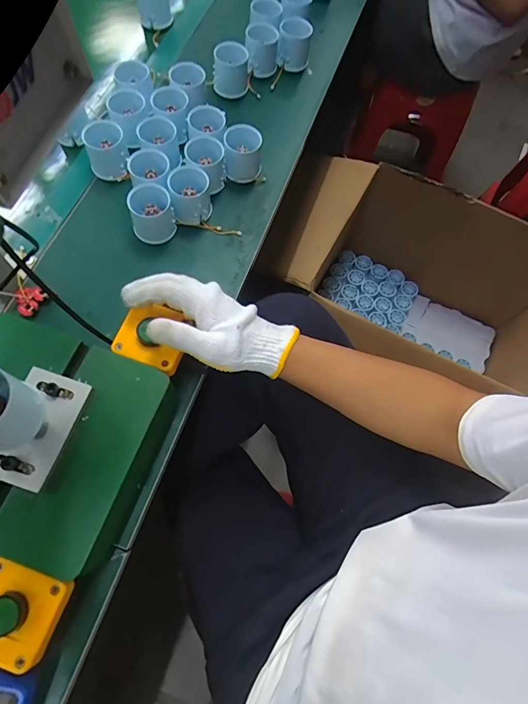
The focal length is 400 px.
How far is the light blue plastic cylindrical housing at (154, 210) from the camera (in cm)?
50.5
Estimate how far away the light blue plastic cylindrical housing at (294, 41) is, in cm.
64.4
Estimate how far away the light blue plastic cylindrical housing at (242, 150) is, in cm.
55.8
